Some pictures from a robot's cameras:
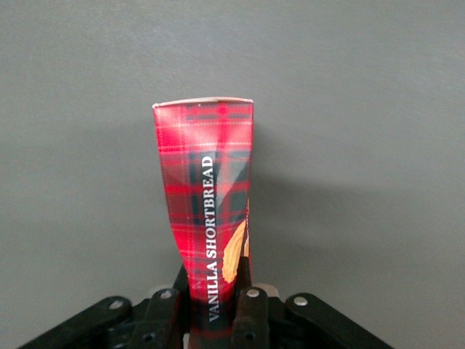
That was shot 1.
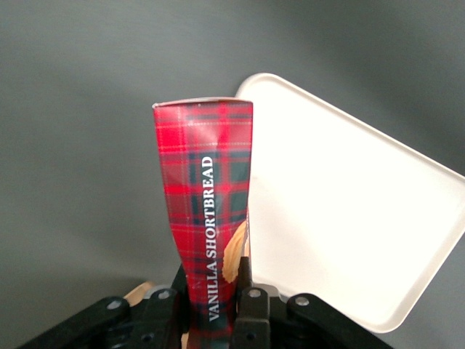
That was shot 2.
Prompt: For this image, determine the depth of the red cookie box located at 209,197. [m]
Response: 0.11

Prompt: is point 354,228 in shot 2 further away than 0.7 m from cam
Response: no

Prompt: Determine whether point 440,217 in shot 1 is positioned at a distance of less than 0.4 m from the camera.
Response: yes

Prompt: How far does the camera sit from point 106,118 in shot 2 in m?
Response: 0.36

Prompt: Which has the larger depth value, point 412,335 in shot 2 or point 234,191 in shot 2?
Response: point 412,335 in shot 2

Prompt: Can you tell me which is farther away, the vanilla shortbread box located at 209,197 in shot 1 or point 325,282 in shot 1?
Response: point 325,282 in shot 1

